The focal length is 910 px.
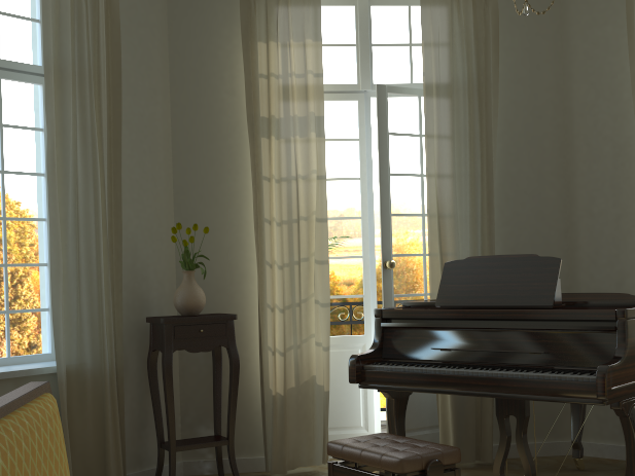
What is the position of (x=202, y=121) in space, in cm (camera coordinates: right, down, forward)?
(-80, -80, 640)

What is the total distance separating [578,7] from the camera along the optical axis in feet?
21.4

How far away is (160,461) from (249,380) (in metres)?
0.82

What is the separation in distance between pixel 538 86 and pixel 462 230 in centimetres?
122

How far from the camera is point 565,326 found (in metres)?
4.44

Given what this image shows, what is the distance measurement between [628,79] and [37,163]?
3.99 m

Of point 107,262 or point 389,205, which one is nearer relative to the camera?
point 107,262

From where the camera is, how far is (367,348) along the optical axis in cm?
671

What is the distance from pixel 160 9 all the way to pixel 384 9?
1648mm

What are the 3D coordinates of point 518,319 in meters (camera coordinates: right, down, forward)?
(1.03, 0.42, 4.63)

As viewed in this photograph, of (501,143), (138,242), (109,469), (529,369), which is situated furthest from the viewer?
(501,143)

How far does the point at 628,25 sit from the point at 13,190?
13.6 ft

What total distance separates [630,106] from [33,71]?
3976mm

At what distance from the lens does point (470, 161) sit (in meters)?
6.37

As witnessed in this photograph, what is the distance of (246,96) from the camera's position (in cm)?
623

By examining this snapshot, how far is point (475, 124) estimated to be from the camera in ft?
20.8

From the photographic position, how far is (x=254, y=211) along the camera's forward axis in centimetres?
621

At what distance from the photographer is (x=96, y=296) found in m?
5.61

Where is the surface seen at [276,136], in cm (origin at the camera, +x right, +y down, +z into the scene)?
(-28, -69, 623)

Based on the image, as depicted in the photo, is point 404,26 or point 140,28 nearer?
point 140,28

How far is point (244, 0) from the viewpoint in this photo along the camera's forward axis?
6275mm

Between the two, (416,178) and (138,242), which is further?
(416,178)

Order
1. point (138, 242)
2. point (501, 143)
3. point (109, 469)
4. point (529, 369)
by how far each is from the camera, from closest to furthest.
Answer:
point (529, 369), point (109, 469), point (138, 242), point (501, 143)
